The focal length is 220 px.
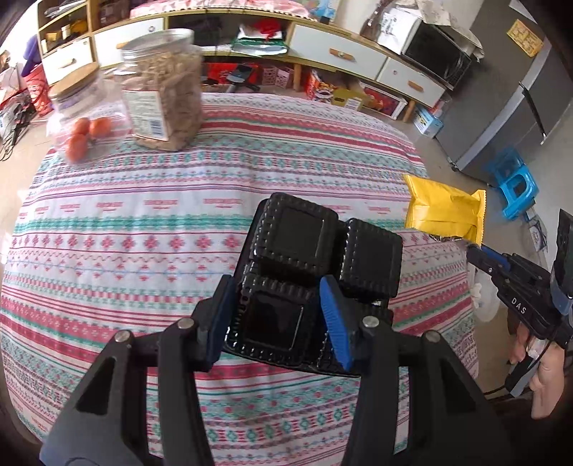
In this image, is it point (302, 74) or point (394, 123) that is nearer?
point (302, 74)

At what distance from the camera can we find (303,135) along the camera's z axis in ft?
1.05

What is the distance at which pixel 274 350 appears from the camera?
0.10 m

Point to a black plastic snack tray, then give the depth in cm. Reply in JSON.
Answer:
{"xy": [304, 247], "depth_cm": 12.4}

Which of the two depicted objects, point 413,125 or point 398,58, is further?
point 413,125

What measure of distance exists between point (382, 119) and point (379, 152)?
97.2 centimetres

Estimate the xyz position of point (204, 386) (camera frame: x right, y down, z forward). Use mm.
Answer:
(-62, 139, 145)

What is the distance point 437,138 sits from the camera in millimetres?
1190

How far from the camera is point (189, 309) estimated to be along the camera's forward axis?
17.7 centimetres

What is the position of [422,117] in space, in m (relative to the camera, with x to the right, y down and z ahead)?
(0.982, -0.728, 1.114)

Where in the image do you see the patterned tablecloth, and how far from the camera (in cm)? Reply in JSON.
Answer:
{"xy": [143, 222], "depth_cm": 20.4}

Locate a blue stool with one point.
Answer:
(516, 186)

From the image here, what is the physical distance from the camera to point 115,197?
0.686 ft

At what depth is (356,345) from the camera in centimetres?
6.6

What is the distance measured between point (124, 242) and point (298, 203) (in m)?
0.18

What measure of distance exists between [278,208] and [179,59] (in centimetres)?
20.9

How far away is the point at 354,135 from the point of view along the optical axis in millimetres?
354

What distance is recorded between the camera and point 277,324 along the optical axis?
0.351 ft

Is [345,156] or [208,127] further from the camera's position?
[345,156]

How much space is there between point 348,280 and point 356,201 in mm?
186
